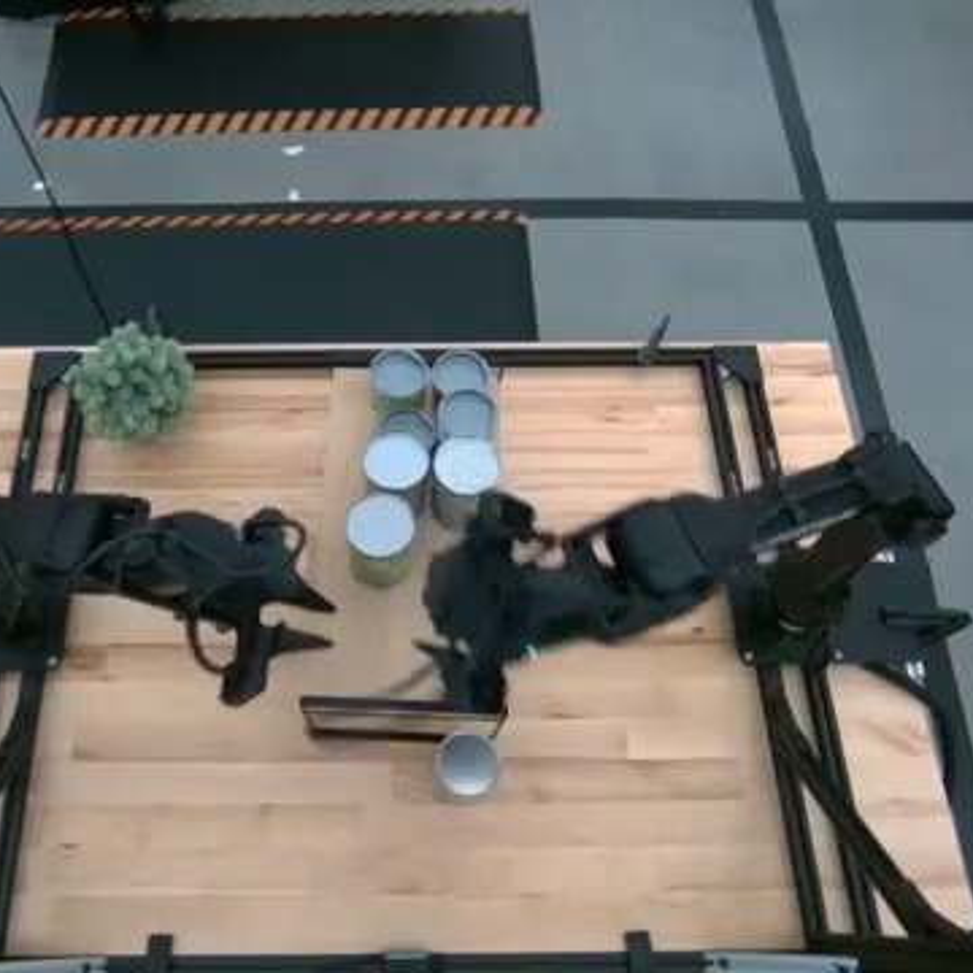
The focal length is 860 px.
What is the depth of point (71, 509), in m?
0.693
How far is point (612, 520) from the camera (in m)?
0.590
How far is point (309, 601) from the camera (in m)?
0.820
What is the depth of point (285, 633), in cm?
75.6
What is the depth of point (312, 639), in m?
0.788
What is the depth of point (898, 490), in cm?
60.3
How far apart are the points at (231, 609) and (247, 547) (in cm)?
5.4
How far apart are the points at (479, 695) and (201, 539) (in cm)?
24.6
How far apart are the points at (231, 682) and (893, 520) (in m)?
0.531
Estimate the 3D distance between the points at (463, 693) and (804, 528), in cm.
27.2
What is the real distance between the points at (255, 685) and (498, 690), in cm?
19.9
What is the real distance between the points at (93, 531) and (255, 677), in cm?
17.7
